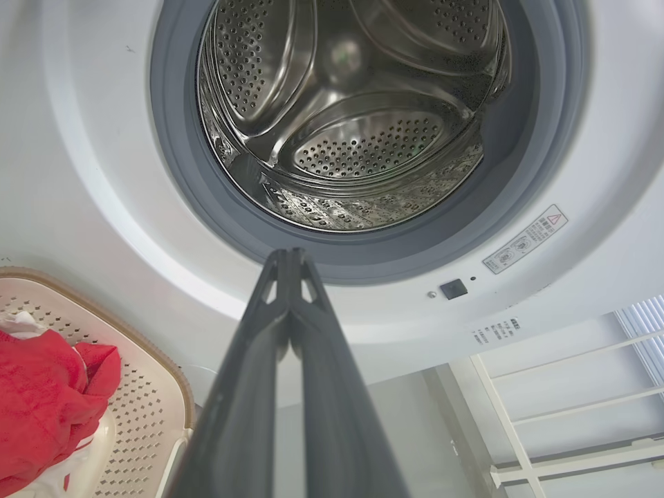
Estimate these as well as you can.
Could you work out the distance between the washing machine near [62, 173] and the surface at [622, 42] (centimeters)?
47 cm
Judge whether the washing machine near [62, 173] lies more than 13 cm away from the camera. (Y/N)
Y
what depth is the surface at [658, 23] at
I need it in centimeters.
23 cm
